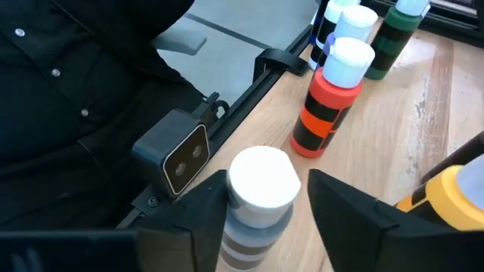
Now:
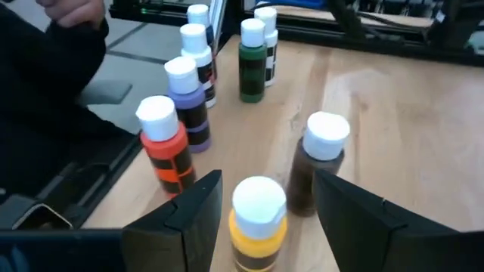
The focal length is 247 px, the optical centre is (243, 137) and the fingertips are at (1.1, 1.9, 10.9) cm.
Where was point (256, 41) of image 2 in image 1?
[416, 9]
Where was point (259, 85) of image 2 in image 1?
[392, 61]
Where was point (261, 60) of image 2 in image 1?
[409, 33]
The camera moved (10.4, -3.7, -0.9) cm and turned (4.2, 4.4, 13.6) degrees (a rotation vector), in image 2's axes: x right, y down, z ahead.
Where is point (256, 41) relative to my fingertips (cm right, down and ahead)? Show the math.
Match in image 1: (416, 9)
Lens distortion: small
With the camera's turn undone = (416, 9) rotated by (-4.2, -4.4, -13.6) degrees = (354, 4)
Parallax in x = 354 − 256 = 98 px
Pixels from centre = 354 − 243 = 111 px
Depth = (focal length × move right − pixels from centre × move ahead) ÷ parallax = (247 × 10.4 − 111 × (-0.9)) ÷ 98 = (2568.8 − (-99.9)) ÷ 98 = 2668.7 ÷ 98 = 27.2 cm
Right of the camera = (x − centre x) × depth ÷ focal length = (256 − 243) × 27.2 ÷ 247 = 1.4 cm
Down from the camera = (y − centre y) × depth ÷ focal length = (41 − 137) × 27.2 ÷ 247 = -10.6 cm
From the fingertips = (right, down, depth) − fingertips = (1.4, -10.6, 27.2) − (1.1, 1.9, 10.9) = (0.3, -12.5, 16.3) cm
Is that point where the fingertips would close? no
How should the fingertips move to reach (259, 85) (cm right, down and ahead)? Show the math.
Match in image 1: (392, 61)
Lens distortion: small
With the camera's turn undone = (392, 61) rotated by (-4.2, -4.4, -13.6) degrees = (346, 54)
Parallax in x = 346 − 259 = 87 px
Pixels from centre = 346 − 243 = 103 px
Depth = (focal length × move right − pixels from centre × move ahead) ÷ parallax = (247 × 10.4 − 103 × (-0.9)) ÷ 87 = (2568.8 − (-92.7)) ÷ 87 = 2661.5 ÷ 87 = 30.6 cm
Right of the camera = (x − centre x) × depth ÷ focal length = (259 − 243) × 30.6 ÷ 247 = 2.0 cm
Down from the camera = (y − centre y) × depth ÷ focal length = (85 − 137) × 30.6 ÷ 247 = -6.4 cm
From the fingertips = (right, down, depth) − fingertips = (2.0, -6.4, 30.6) − (1.1, 1.9, 10.9) = (0.9, -8.3, 19.7) cm
Is that point where the fingertips would close? no
